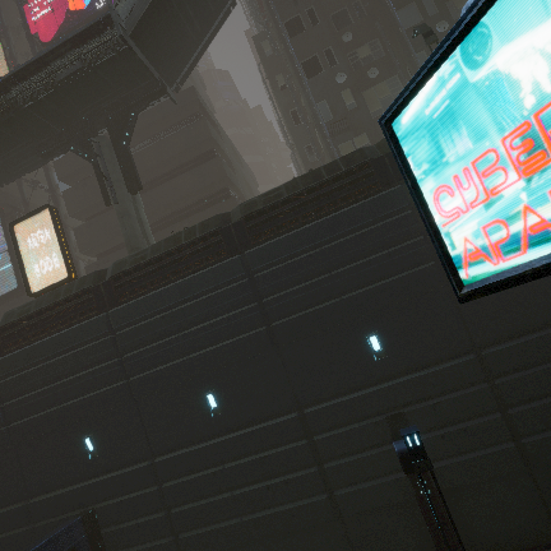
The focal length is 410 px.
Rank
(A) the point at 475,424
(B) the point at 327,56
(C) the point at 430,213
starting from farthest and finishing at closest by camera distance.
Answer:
(B) the point at 327,56, (A) the point at 475,424, (C) the point at 430,213

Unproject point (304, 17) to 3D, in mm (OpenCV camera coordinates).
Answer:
(1655, -15861, 26521)

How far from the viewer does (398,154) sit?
10.4ft

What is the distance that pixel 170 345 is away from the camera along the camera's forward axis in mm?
15065

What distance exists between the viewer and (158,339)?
607 inches

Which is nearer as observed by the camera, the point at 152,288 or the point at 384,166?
the point at 384,166

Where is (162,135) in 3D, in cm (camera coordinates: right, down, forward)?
(-831, -1004, 2992)

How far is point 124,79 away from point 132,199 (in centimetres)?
580

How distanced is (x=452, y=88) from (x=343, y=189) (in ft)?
41.2

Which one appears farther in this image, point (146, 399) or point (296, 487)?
point (146, 399)

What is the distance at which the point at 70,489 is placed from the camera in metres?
15.1

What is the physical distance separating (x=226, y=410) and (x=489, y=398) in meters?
8.62

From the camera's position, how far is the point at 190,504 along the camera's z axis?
46.6 feet

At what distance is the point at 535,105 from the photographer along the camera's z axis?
2242 millimetres

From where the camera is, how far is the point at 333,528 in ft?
43.7

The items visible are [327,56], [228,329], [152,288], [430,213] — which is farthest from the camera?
[327,56]

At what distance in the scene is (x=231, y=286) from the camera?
14.9m

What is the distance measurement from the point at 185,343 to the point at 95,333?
3918 millimetres

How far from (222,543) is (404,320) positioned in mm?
10053

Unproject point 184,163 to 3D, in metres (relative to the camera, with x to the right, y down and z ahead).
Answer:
(-6.62, -7.87, 29.40)

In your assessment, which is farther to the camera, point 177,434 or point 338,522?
point 177,434

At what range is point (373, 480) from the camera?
13.2 metres

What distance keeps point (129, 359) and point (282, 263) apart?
6961 mm
